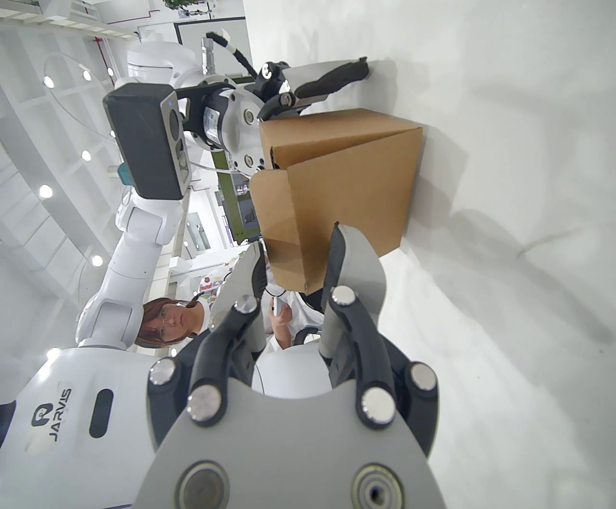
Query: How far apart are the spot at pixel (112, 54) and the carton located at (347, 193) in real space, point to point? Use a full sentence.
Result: The actual distance between the spot at pixel (112, 54) and the carton located at (347, 193) is close to 861.5 cm.
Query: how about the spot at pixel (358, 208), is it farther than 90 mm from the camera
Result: yes
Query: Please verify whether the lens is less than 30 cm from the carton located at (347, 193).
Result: yes
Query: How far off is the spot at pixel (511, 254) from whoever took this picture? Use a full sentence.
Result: The camera is separated from the spot at pixel (511, 254) by 9.4 cm.
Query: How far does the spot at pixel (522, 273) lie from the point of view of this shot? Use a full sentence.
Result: Measured from the camera, the spot at pixel (522, 273) is 9.1 cm away.
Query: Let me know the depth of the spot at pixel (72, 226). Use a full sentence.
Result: In camera coordinates, the spot at pixel (72, 226) has a depth of 429.9 cm.
